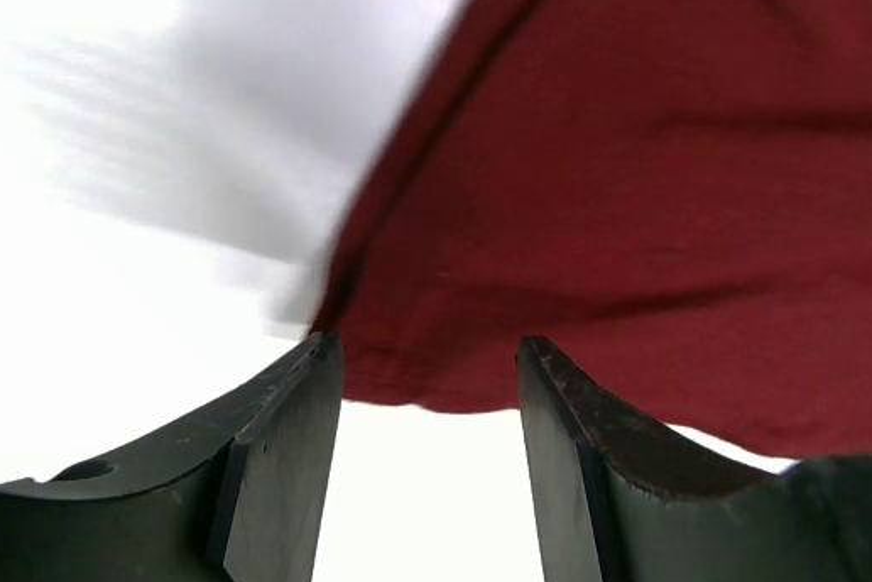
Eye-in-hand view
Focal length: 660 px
How far forward until the jaws are level with the maroon cloth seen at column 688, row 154, in cm? Tell me briefly. 3.8 cm from the fingertips.
how much to nudge the hand left or right for the maroon cloth
[cm] Answer in a sentence. I'd say 6.1 cm to the right.
